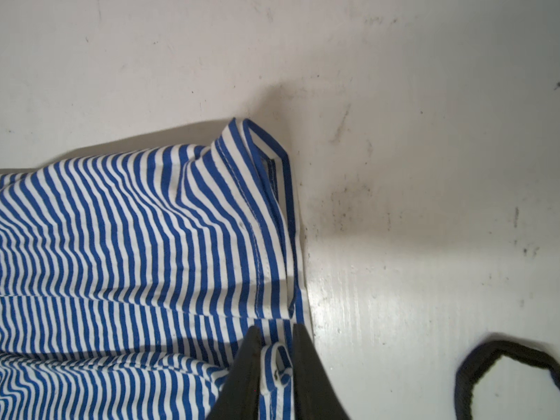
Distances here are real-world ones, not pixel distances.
The direct distance between the spot at pixel x=509, y=22 and the spot at pixel x=316, y=214 works out to 12.8 centimeters.
Looking through the camera, the spot at pixel x=355, y=30 is about 12.6 centimeters away.
Along the camera's viewing axis, the spot at pixel x=499, y=182 is 12.5 centimeters out.
The spot at pixel x=240, y=218 lies at roughly 14.1 centimeters from the camera.
A straight line from the spot at pixel x=241, y=178 to the spot at pixel x=355, y=389 would be 14.3 centimeters long.
Of the spot at pixel x=241, y=178 and the spot at pixel x=355, y=389, the camera is closer to the spot at pixel x=241, y=178.
The distance separating the spot at pixel x=355, y=30 and the spot at pixel x=240, y=218 is roughly 11.6 centimeters.
Looking through the camera, the spot at pixel x=509, y=22 is about 11.5 centimeters away.
